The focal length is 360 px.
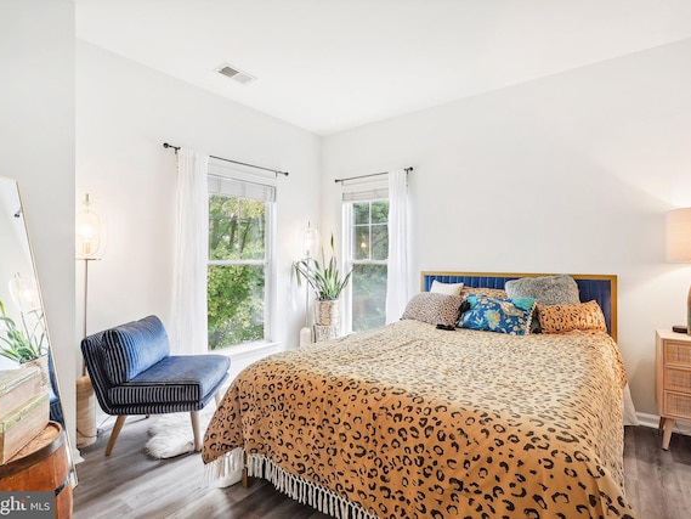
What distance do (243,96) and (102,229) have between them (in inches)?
70.3

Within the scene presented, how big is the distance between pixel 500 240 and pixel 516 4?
1.87 m

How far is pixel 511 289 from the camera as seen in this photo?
9.93 ft

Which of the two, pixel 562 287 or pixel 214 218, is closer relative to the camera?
pixel 562 287

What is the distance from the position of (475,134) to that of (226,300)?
3.01 metres

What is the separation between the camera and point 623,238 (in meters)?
2.79

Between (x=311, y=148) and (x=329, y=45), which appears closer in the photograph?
(x=329, y=45)

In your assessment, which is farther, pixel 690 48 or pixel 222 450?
pixel 690 48

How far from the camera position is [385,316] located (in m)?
4.16

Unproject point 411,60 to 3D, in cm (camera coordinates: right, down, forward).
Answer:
(53, -159, 287)

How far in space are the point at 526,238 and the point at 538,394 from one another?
2131 millimetres

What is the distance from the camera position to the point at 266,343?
4101mm

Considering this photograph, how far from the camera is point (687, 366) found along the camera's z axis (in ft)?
7.36

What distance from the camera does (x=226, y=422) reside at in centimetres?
197

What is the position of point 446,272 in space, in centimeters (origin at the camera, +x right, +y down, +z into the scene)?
(105, 14, 371)

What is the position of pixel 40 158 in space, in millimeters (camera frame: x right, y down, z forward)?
(-1732, -575, 2133)

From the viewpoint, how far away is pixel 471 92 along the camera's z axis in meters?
3.45

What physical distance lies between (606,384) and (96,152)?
3592 mm

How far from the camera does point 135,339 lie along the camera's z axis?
2.44 m

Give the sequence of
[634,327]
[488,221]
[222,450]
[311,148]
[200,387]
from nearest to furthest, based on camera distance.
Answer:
[222,450] → [200,387] → [634,327] → [488,221] → [311,148]

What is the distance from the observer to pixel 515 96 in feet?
10.8

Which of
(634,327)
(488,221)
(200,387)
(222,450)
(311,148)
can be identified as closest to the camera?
(222,450)

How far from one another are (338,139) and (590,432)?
13.4ft
